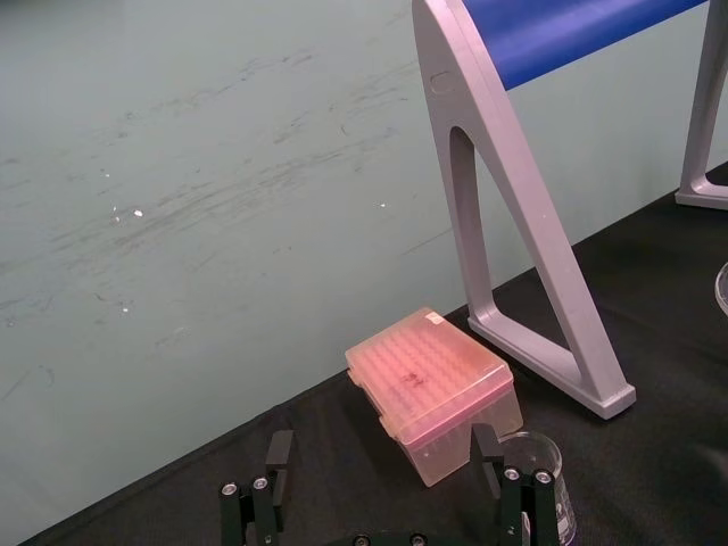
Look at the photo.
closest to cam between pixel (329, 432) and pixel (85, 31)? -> pixel (329, 432)
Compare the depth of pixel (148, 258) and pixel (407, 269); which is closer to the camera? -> pixel (148, 258)
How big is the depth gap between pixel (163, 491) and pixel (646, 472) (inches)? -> 6.2
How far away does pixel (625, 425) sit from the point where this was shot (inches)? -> 10.3
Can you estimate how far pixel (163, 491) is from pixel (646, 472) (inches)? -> 14.6
